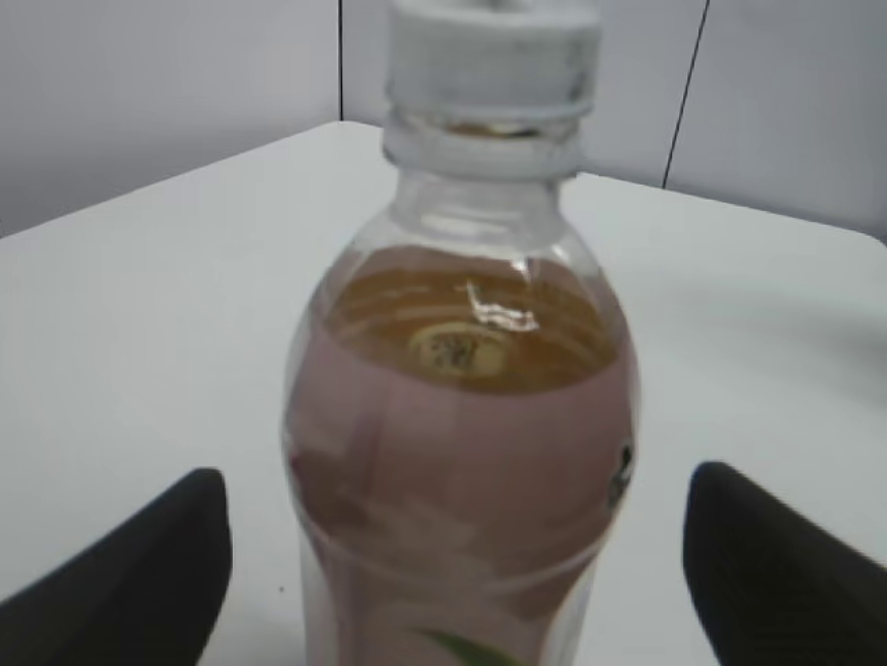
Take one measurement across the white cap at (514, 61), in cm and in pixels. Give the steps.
Physical size ≈ 21.2 cm
Edges: (390, 61), (596, 61)
Size in pixels = 596 - 390 = 206 px
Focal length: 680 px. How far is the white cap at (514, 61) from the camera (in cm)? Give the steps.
Depth = focal length × physical size / size in pixels = 680 × 21.2 / 206 = 70.0 cm
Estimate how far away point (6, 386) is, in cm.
32.2
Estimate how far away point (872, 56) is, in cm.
52.5
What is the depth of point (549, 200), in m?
0.585
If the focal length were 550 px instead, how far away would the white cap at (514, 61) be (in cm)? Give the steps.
Depth = focal length × physical size / size in pixels = 550 × 21.2 / 206 = 56.6 cm
